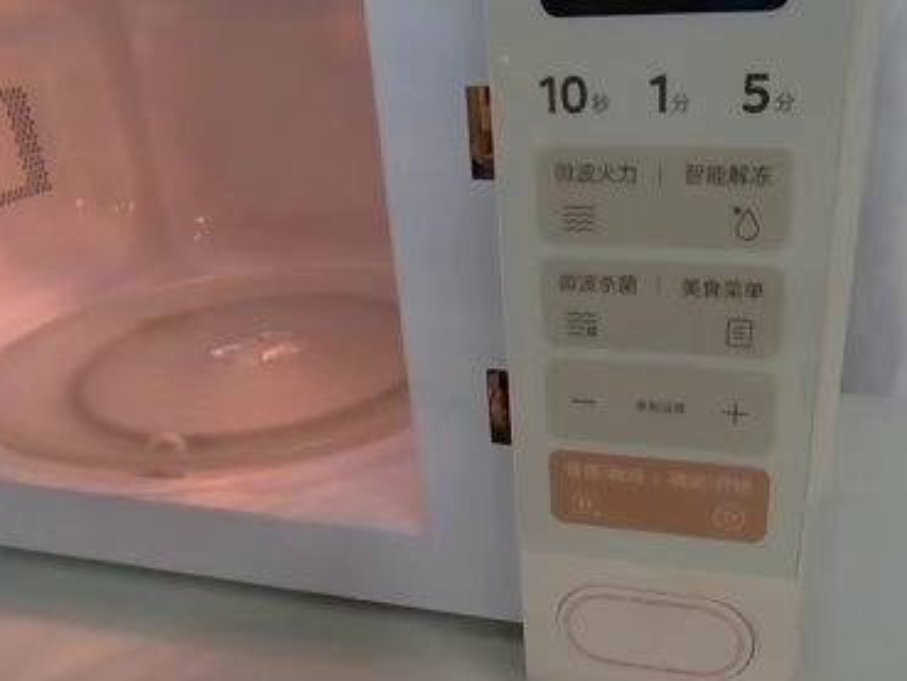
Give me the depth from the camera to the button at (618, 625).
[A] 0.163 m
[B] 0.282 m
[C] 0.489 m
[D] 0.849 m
B

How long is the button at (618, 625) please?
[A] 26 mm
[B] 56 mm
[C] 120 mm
B

